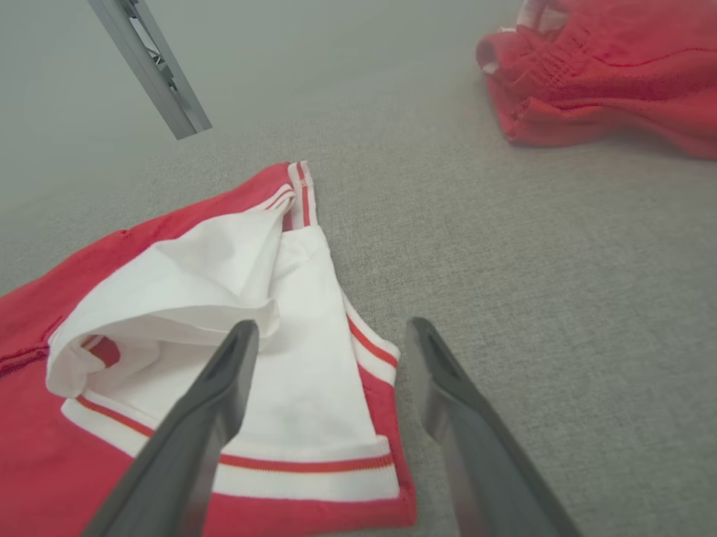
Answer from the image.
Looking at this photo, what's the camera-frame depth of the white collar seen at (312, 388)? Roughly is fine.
5 inches

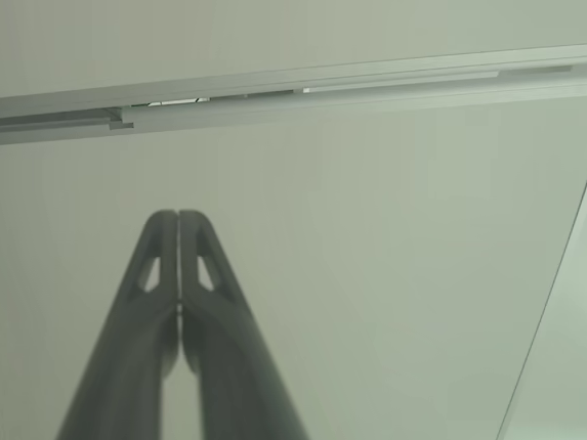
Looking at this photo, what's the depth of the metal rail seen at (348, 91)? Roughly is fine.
31 inches

